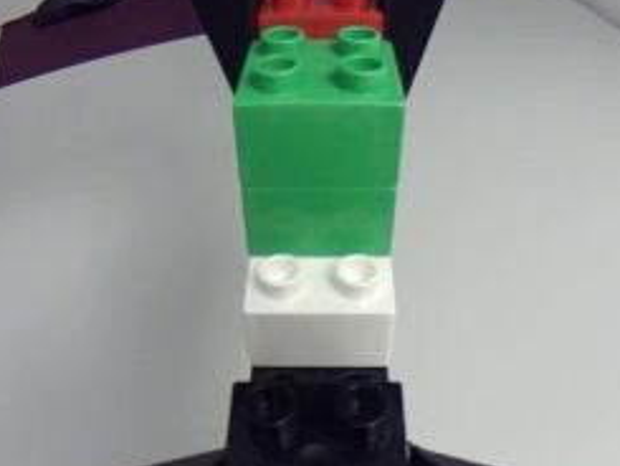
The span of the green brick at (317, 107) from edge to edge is 3.0cm.
